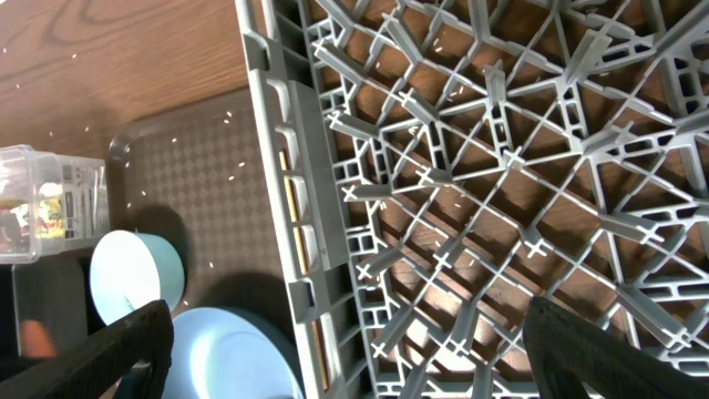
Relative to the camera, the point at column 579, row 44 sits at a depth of 249 mm.
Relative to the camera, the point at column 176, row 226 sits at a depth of 432 mm.
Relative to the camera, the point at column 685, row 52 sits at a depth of 231 mm.
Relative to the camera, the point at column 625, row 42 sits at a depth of 242 mm.
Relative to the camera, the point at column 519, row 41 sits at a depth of 273 mm.
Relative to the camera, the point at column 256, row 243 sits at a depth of 385 mm.
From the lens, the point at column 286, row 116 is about 290 mm away.
